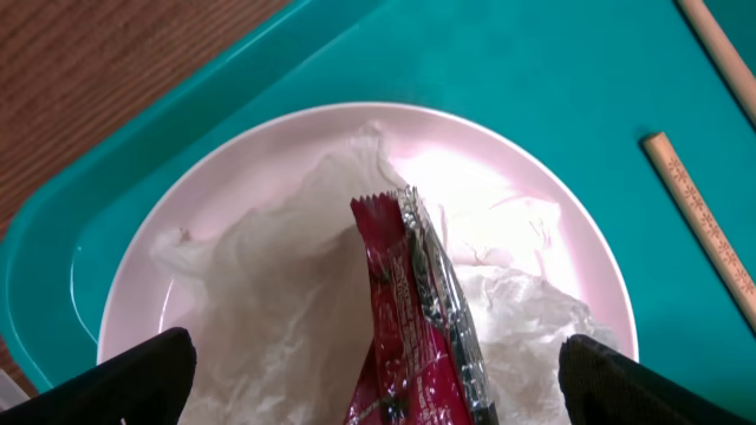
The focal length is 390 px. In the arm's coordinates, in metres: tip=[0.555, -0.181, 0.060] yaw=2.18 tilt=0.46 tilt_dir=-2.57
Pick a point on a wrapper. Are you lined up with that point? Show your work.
Wrapper: pixel (429, 359)
Spot straight below the gripper: (374, 344)
Error right in the image ≈ 0.014 m
Error up in the image ≈ -0.004 m
Image right, in the arm's axes = (cos(yaw), sin(yaw)) = (cos(2.18), sin(2.18)) = (-0.572, 0.820)
Image up, in the arm's axes = (-sin(yaw), cos(yaw)) = (-0.820, -0.572)
Move = error right · image right + error up · image up = 0.014 · (-0.572, 0.820) + (-0.004) · (-0.820, -0.572) = (-0.005, 0.014) m
New position = tip + move = (0.555, -0.181) + (-0.005, 0.014) = (0.550, -0.167) m
Length of the move = √((-0.005)² + 0.014²) = 0.015 m
Lined up (within 0.02 m)? 0.015 < 0.02, so yes
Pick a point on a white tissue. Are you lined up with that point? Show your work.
White tissue: pixel (274, 276)
Spot straight below the gripper: (374, 344)
Error right in the image ≈ -0.035 m
Error up in the image ≈ 0.011 m
Image right, in the arm's axes = (cos(yaw), sin(yaw)) = (cos(2.18), sin(2.18)) = (-0.572, 0.820)
Image up, in the arm's axes = (-sin(yaw), cos(yaw)) = (-0.820, -0.572)
Move = error right · image right + error up · image up = -0.035 · (-0.572, 0.820) + 0.011 · (-0.820, -0.572) = (0.011, -0.035) m
New position = tip + move = (0.555, -0.181) + (0.011, -0.035) = (0.566, -0.216) m
Length of the move = √(0.011² + (-0.035)²) = 0.037 m
Lined up (within 0.02 m)? 0.037 ≥ 0.02, so no
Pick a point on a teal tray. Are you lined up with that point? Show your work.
Teal tray: pixel (575, 74)
Spot straight below the gripper: (374, 344)
Error right in the image ≈ 0.081 m
Error up in the image ≈ 0.091 m
Image right, in the arm's axes = (cos(yaw), sin(yaw)) = (cos(2.18), sin(2.18)) = (-0.572, 0.820)
Image up, in the arm's axes = (-sin(yaw), cos(yaw)) = (-0.820, -0.572)
Move = error right · image right + error up · image up = 0.081 · (-0.572, 0.820) + 0.091 · (-0.820, -0.572) = (-0.121, 0.014) m
New position = tip + move = (0.555, -0.181) + (-0.121, 0.014) = (0.434, -0.167) m
Length of the move = √((-0.121)² + 0.014²) = 0.122 m
Lined up (within 0.02 m)? 0.122 ≥ 0.02, so no
